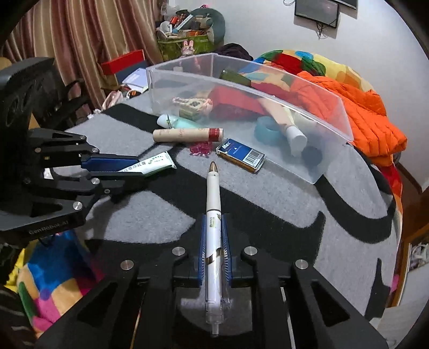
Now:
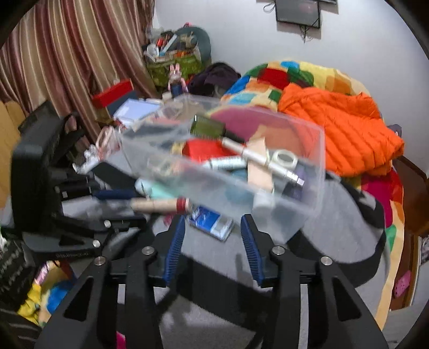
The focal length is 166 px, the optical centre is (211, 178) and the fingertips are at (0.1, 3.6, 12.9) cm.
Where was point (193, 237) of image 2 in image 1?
[222, 168]
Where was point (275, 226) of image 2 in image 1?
[303, 168]
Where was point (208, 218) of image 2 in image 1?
[239, 150]
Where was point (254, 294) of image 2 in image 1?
[293, 231]
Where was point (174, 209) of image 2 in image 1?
[206, 136]
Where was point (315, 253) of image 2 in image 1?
[339, 200]
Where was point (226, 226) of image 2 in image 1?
[258, 159]
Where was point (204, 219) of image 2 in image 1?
[236, 151]
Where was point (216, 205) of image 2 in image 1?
[246, 142]
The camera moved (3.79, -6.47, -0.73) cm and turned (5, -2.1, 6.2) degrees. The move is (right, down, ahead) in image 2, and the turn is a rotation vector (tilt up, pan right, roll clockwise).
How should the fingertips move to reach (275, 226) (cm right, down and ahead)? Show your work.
Same point in image 1: (303, 168)
Lens distortion: too large to triangulate
Depth by eye ≈ 15.0 cm
Right of the camera ≈ 6.3 cm
Down from the camera ≈ 4.7 cm
Offset = (right, down, depth) − fingertips = (6.3, 4.7, 15.0) − (0.1, 3.6, 12.9) = (6.2, 1.1, 2.1) cm
Between the fingers? no
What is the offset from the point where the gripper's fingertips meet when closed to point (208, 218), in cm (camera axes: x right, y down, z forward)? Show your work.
Same point in image 1: (239, 150)
Lens distortion: small
Without the rotation = (239, 150) rotated by (-5, 2.1, -6.2) degrees = (243, 161)
Disparity in y = 161 − 218 = -57 px
Pixels from centre = 161 − 178 = -17 px
Depth = (focal length × move down − pixels from centre × move ahead) ÷ disparity = (166 × (-6.47) − (-17) × (-0.73)) ÷ (-57) = (-1074.02 − 12.41) ÷ (-57) = -1086.43 ÷ (-57) = 19.1 cm
Right of the camera ≈ -0.3 cm
Down from the camera ≈ 4.7 cm
Offset = (right, down, depth) − fingertips = (-0.3, 4.7, 19.1) − (0.1, 3.6, 12.9) = (-0.4, 1.1, 6.2) cm
Between the fingers? no
